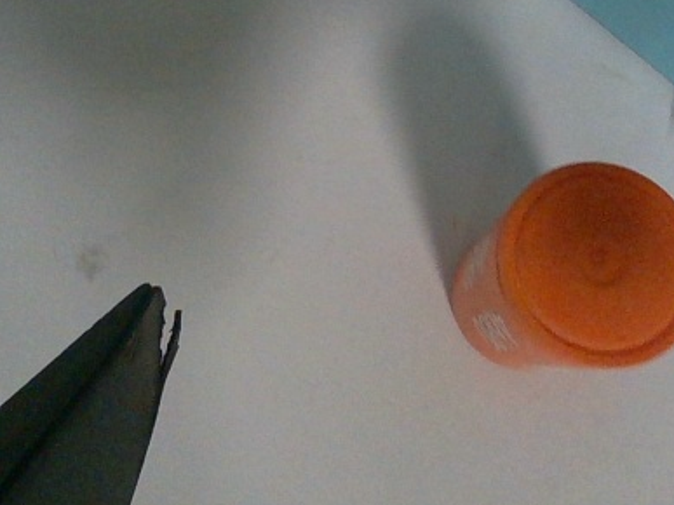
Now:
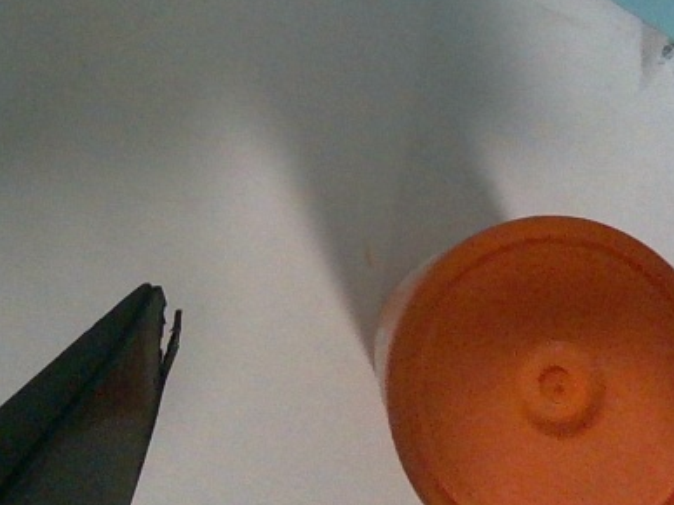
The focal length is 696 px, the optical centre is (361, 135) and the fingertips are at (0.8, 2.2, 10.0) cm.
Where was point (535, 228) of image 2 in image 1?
[598, 171]
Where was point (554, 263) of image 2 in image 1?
[608, 192]
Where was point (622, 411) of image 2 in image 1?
[637, 281]
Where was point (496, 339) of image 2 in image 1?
[568, 228]
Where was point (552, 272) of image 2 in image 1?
[607, 197]
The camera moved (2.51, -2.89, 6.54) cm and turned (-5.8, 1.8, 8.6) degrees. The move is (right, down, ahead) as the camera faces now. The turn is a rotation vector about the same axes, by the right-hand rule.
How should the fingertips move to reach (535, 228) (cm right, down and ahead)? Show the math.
Match in image 1: (598, 171)
Lens distortion: small
Without the rotation = (598, 171) rotated by (5.8, -1.8, -8.6) degrees = (572, 67)
Parallax in y = 67 - 228 = -161 px
Pixels from centre = 67 - 135 = -68 px
Depth = (focal length * move down - pixels from centre * move ahead) / parallax = (696 * (-2.89) - (-68) * 6.54) / (-161) = (-2011.44 - (-444.72)) / (-161) = -1566.72 / (-161) = 9.7 cm
Right of the camera = (x - centre x) * depth / focal length = (535 - 361) * 9.7 / 696 = 2.4 cm
Down from the camera = (y - centre y) * depth / focal length = (228 - 135) * 9.7 / 696 = 1.3 cm
Offset = (right, down, depth) - fingertips = (2.4, 1.3, 9.7) - (0.8, 2.2, 10.0) = (1.6, -0.9, -0.3) cm
Would the fingertips close on that exact spot? maybe
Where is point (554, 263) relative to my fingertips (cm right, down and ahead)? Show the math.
Match in image 1: (608, 192)
Lens distortion: small
Without the rotation = (608, 192) rotated by (5.8, -1.8, -8.6) degrees = (584, 86)
Parallax in y = 86 - 263 = -177 px
Pixels from centre = 86 - 135 = -49 px
Depth = (focal length * move down - pixels from centre * move ahead) / parallax = (696 * (-2.89) - (-49) * 6.54) / (-177) = (-2011.44 - (-320.46)) / (-177) = -1690.98 / (-177) = 9.6 cm
Right of the camera = (x - centre x) * depth / focal length = (554 - 361) * 9.6 / 696 = 2.7 cm
Down from the camera = (y - centre y) * depth / focal length = (263 - 135) * 9.6 / 696 = 1.8 cm
Offset = (right, down, depth) - fingertips = (2.7, 1.8, 9.6) - (0.8, 2.2, 10.0) = (1.9, -0.4, -0.4) cm
Would the fingertips close on that exact spot? yes
